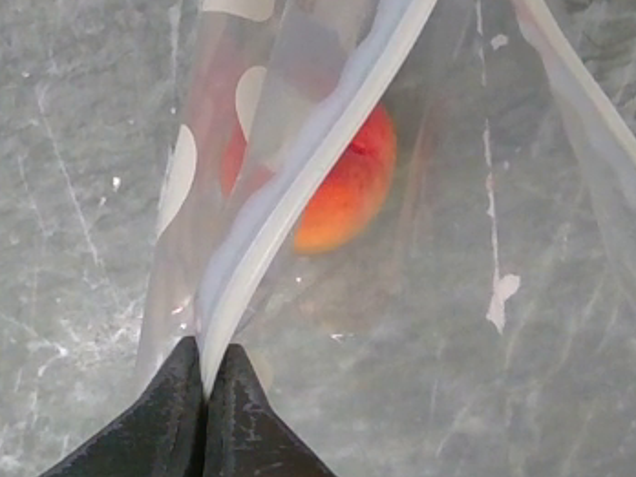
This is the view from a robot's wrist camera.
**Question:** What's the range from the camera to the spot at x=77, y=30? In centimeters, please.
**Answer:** 39.3 cm

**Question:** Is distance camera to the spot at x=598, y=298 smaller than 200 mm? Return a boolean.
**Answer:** false

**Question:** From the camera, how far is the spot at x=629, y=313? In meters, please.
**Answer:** 0.432 m

